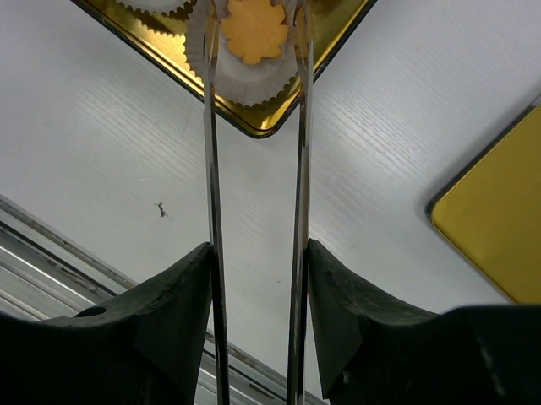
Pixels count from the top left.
### Let me know the depth of the white paper cup seen at 247,84. Roughly is fine. Say it as you would aloud.
Twenty-three centimetres.

### How far to the side of the end effector does the tray seen at 156,35 lie? Roughly is fine. Say it as you would aloud.
Left by seven centimetres.

### Compute the distance along the gripper's forward axis from the finger tips to the tray seen at 156,35. Roughly is fine. Say it as you would aloud.
Sixteen centimetres.

### Left or right of the gripper: the white paper cup seen at 247,84?
Left.

